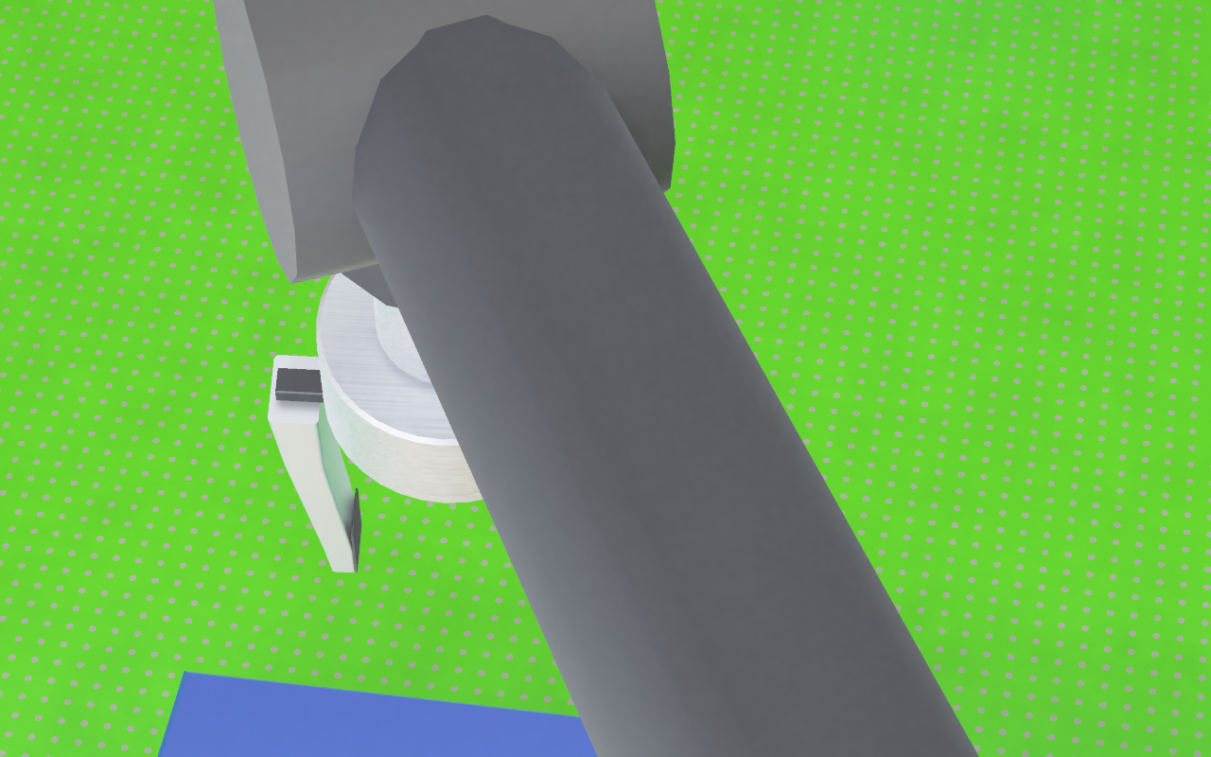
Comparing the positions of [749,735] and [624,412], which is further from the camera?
[624,412]

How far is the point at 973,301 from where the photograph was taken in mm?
2650

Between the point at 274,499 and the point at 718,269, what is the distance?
1.326ft

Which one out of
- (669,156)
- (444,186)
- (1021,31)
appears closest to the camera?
(444,186)

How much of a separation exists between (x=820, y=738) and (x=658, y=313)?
0.451 feet

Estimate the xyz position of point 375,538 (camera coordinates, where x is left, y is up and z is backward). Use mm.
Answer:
(167, -117, -2499)

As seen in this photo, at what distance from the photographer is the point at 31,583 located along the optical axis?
97.54 inches

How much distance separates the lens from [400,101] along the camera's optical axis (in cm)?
86.2

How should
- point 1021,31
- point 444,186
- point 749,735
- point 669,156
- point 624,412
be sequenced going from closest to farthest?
point 749,735 < point 624,412 < point 444,186 < point 669,156 < point 1021,31

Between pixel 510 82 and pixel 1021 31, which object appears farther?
pixel 1021 31

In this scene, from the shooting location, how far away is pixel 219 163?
277.7cm

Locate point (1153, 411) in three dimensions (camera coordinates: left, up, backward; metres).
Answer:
(-0.409, -0.024, -2.567)

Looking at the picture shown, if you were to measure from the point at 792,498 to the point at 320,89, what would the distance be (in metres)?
0.19

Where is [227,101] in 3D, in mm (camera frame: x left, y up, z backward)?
(311, 228, -2828)

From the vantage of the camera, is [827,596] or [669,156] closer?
[827,596]

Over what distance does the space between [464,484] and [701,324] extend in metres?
0.27

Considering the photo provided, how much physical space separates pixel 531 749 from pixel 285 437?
97.5cm

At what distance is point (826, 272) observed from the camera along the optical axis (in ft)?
8.78

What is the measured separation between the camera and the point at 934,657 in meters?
2.41

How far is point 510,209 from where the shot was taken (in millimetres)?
818

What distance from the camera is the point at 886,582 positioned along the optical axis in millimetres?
2459

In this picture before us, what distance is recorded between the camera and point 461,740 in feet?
6.71

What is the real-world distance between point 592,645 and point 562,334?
8.5 centimetres
